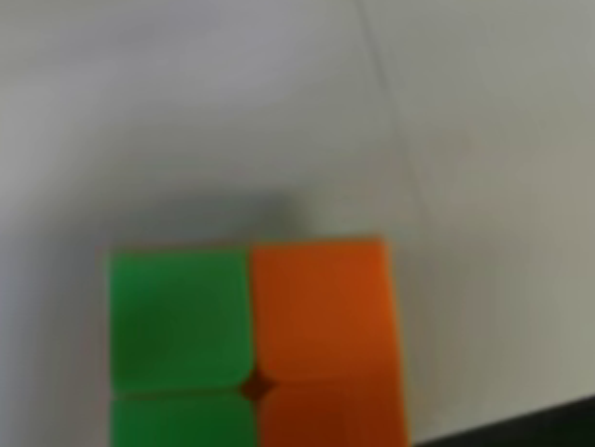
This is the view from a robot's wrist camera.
The z-distance from the camera to pixel (192, 256) is 11.8 cm.
In camera coordinates, pixel (348, 89) has a depth of 18.4 cm.
Pixel (588, 18) appears at a camera distance of 20.2 cm.
Between pixel (510, 14) and pixel (161, 163), the distance is 11.2 cm.
Of pixel (72, 157) and pixel (510, 14), the camera is farther from pixel (510, 14).
The distance from the camera to pixel (161, 163) comes out to 17.0 cm.
The picture puts pixel (252, 57) at a depth of 18.2 cm.
Pixel (252, 57) and pixel (348, 89) are 2.9 cm apart.
